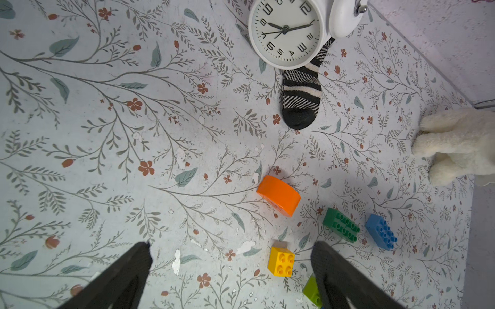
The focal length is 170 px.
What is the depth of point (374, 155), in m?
0.36
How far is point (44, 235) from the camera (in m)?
0.18
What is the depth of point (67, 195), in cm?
19.1
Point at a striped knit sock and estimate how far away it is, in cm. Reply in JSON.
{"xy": [301, 86], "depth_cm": 29.0}
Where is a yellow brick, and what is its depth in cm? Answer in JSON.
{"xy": [281, 262], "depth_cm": 25.8}
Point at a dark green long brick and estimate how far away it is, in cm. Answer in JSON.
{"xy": [337, 222], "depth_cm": 30.3}
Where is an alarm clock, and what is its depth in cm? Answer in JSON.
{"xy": [291, 27], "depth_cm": 21.9}
